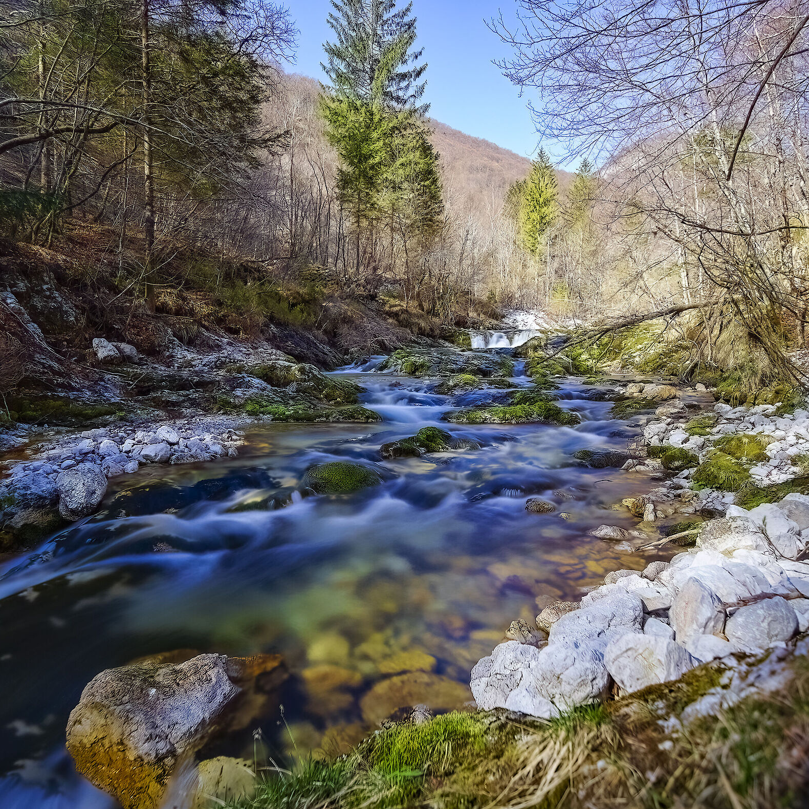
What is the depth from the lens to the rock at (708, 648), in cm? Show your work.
Edges: (685, 647), (736, 651)
Real span across the line of sight ≈ 17.9 cm
Apparent span = √((736 - 685)² + (651 - 647)²) = 51 px
Focal length ≈ 550 px
Distance from the camera = focal length · real span / apparent span = 550 · 17.9 / 51 = 193.0 cm
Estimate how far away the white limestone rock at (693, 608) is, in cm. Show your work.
Edges: (689, 577), (689, 642)
Real span across the line of sight ≈ 24.3 cm
Apparent span = 642 - 577 = 65 px
Distance from the camera = focal length · real span / apparent span = 550 · 24.3 / 65 = 205.6 cm
